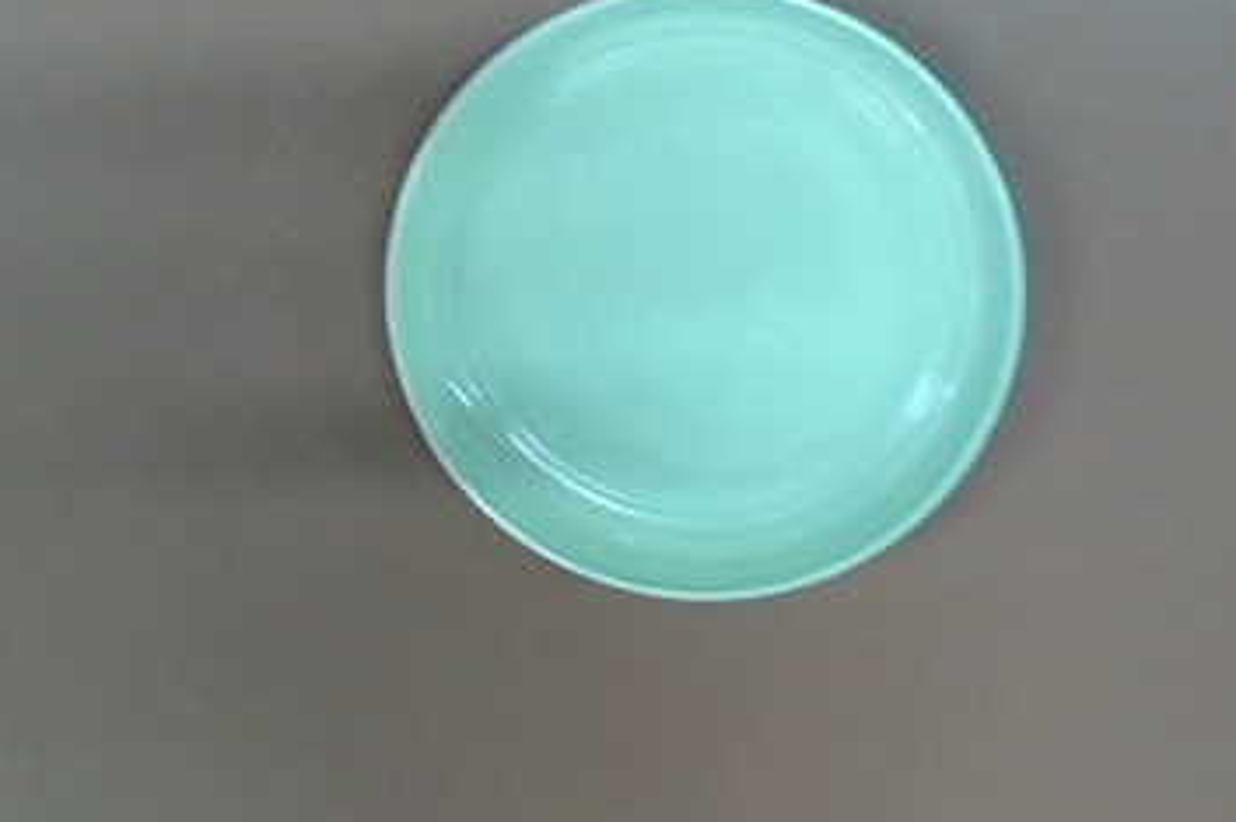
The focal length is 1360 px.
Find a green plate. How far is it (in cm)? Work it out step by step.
Pixel: (705, 299)
Edge pixels: (386, 290), (1024, 290)
Span in pixels = 1024 - 386 = 638 px
Physical span ≈ 19.7 cm
Depth = focal length · physical span / span in pixels = 1360 · 19.7 / 638 = 42.0 cm
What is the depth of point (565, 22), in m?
0.40
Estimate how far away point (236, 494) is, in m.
0.47
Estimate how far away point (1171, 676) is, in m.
0.48
